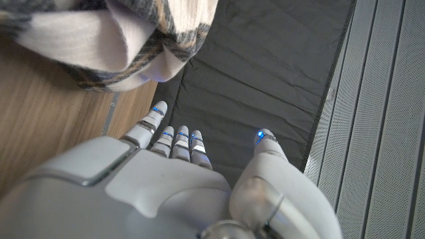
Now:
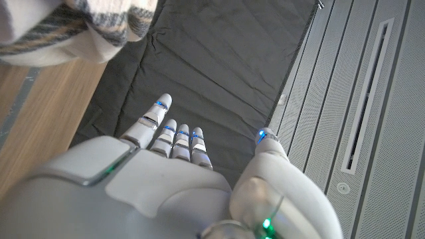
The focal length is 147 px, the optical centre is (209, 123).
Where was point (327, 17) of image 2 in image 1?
out of view
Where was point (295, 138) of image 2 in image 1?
[353, 136]
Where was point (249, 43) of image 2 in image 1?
[283, 40]
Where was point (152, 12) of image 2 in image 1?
[209, 25]
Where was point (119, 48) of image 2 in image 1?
[184, 63]
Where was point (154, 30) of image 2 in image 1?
hidden
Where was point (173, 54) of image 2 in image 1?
[209, 67]
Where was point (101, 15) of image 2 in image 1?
[182, 34]
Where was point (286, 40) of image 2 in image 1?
[327, 27]
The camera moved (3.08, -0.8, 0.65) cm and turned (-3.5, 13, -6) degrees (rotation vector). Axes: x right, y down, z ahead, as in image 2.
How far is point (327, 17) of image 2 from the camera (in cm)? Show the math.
In image 1: out of view, so can't triangulate
Depth ≈ 162.9 cm
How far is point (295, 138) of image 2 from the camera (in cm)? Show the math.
In image 1: (353, 136)
Lens distortion: small
With the camera's turn undone = (353, 136) rotated by (3.5, -13, 6) degrees = (297, 137)
Disparity in x = 297 − 295 = 2 px, too small to triangulate
Depth ≈ 146.5 cm
